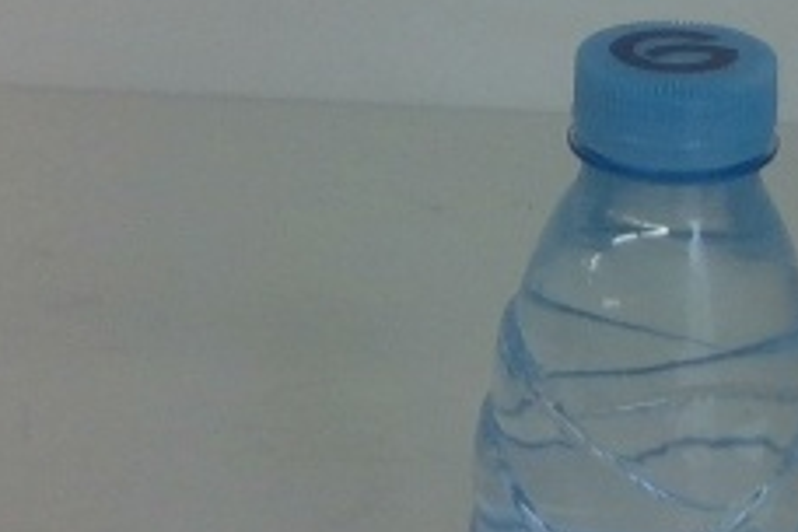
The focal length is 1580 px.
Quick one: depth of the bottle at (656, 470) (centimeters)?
approx. 24 cm
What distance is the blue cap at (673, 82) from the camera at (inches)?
approx. 9 in
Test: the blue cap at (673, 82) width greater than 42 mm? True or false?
false
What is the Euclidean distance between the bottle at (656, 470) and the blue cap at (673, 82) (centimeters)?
approx. 6 cm
